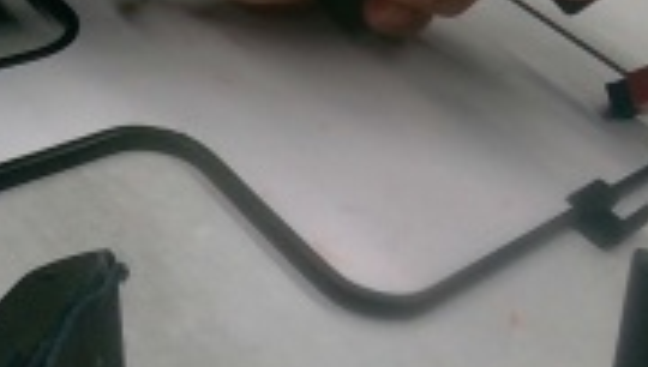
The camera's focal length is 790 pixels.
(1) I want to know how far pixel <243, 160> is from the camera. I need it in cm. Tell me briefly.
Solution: Pixel <243, 160> lies at roughly 20.3 cm from the camera.
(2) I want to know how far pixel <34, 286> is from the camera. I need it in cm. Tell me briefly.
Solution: Pixel <34, 286> lies at roughly 8.7 cm from the camera.
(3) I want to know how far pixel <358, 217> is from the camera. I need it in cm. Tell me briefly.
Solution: Pixel <358, 217> lies at roughly 19.6 cm from the camera.
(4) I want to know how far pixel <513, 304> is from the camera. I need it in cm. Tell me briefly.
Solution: Pixel <513, 304> lies at roughly 19.1 cm from the camera.
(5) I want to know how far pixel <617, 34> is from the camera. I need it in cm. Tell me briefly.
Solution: Pixel <617, 34> lies at roughly 31.6 cm from the camera.
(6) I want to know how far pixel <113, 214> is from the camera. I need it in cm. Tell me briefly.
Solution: Pixel <113, 214> lies at roughly 18.5 cm from the camera.
